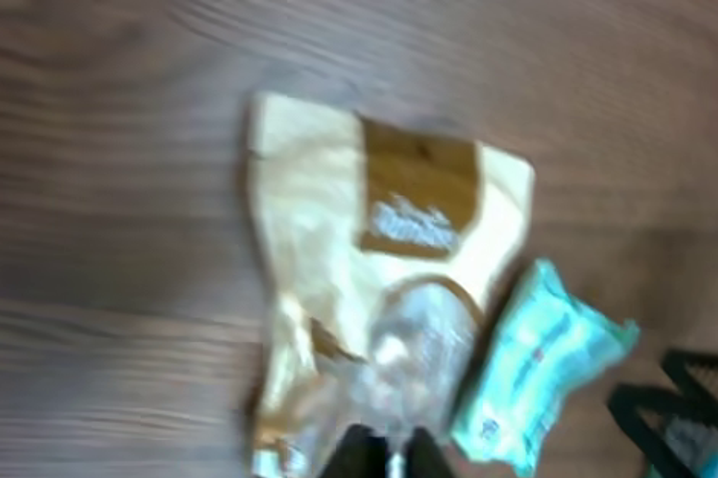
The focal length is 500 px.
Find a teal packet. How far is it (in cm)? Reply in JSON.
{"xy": [559, 342], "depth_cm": 27.5}
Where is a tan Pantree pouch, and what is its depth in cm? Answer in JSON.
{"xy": [393, 206], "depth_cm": 21.5}
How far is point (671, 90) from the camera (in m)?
0.30
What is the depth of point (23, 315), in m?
0.21
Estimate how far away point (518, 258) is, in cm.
29.1
